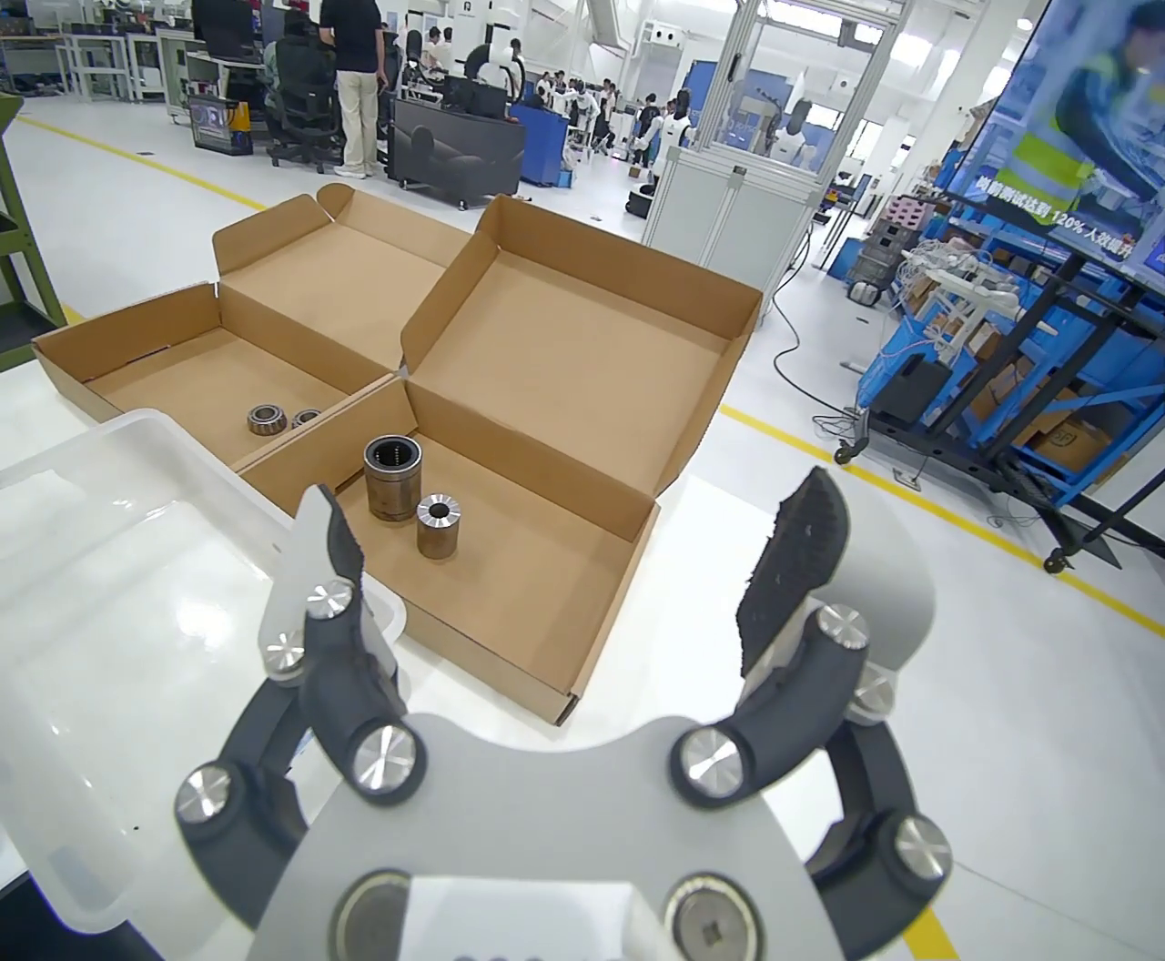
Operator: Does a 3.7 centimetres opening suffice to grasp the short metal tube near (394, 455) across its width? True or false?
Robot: false
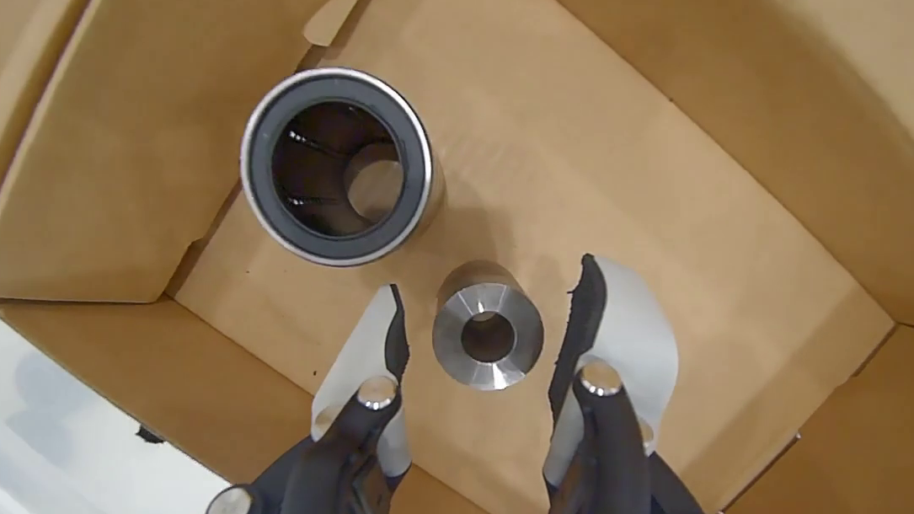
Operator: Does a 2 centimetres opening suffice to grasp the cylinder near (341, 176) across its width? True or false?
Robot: false
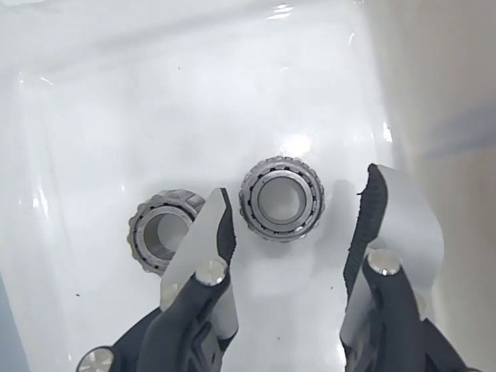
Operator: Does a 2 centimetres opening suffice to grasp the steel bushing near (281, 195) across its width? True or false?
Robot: false
